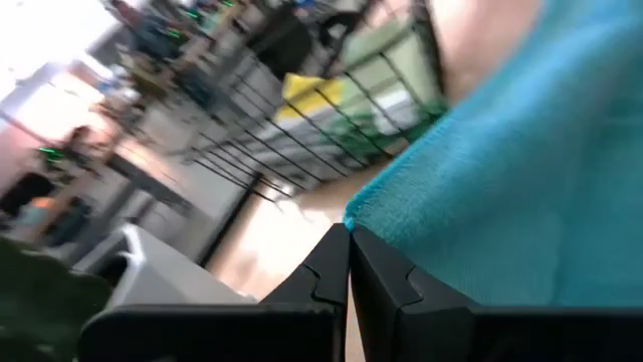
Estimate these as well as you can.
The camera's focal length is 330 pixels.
Is the spot at pixel (383, 144) located more distant from the camera compared to the spot at pixel (106, 49)? Write 1 for yes and 0 for no.
0

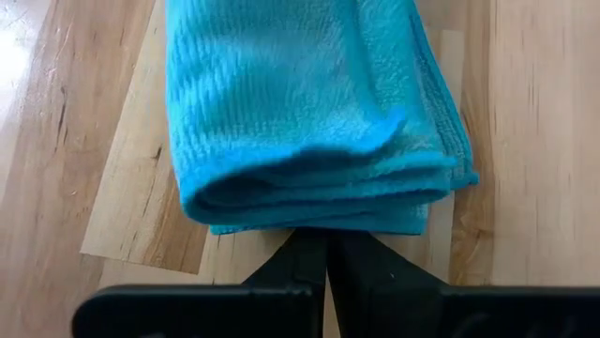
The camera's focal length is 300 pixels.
Is the spot at pixel (348, 208) located more distant from the camera compared to the spot at pixel (34, 87)? Write 1 for yes and 0 for no.
0

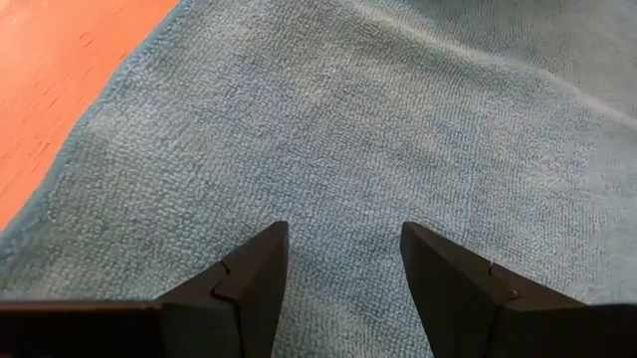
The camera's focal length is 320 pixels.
Is the spot at pixel (97, 269) located more distant from the camera compared to the spot at pixel (392, 89)? Write 1 for yes and 0 for no.
0

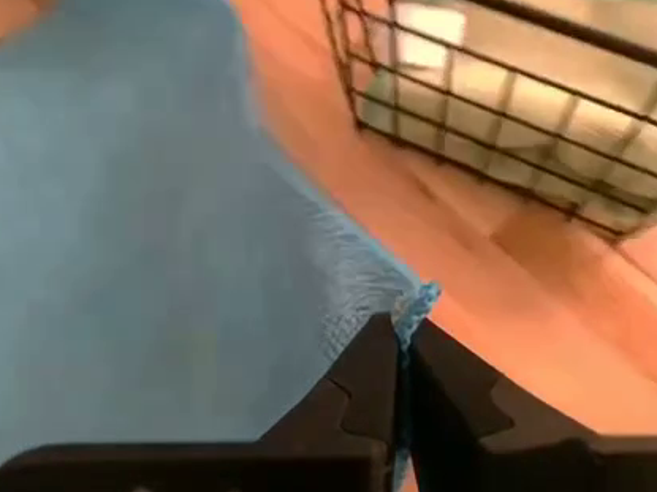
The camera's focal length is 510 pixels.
Is the spot at pixel (534, 413) located more distant from the camera compared to the spot at pixel (49, 22)? Write 1 for yes and 0 for no.
0

